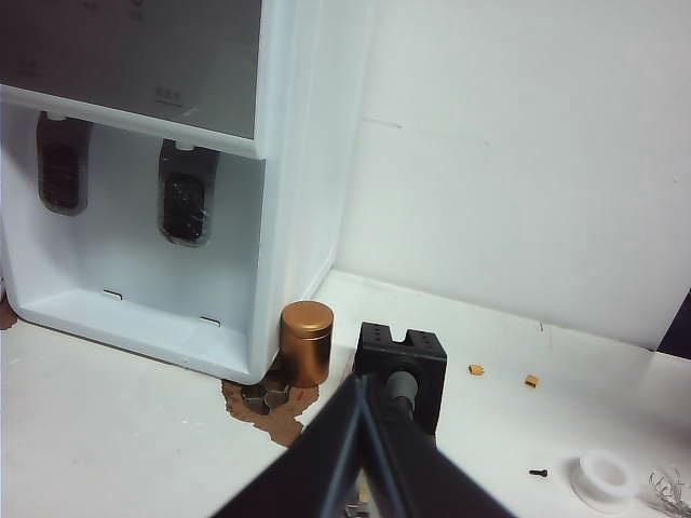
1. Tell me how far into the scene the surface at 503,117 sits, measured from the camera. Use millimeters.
527
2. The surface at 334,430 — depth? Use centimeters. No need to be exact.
8
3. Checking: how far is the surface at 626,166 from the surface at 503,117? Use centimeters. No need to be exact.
14
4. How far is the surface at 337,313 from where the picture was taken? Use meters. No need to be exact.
0.56
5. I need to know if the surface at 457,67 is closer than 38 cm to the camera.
no
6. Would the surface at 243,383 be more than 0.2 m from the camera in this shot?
yes
